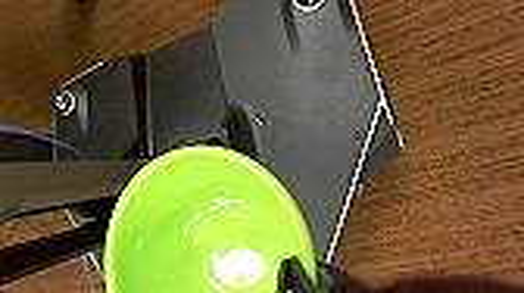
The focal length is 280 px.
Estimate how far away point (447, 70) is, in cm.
60.4
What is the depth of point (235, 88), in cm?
46.0
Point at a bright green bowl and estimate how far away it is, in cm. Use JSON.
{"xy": [207, 225], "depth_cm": 17.3}
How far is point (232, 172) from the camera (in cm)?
15.0
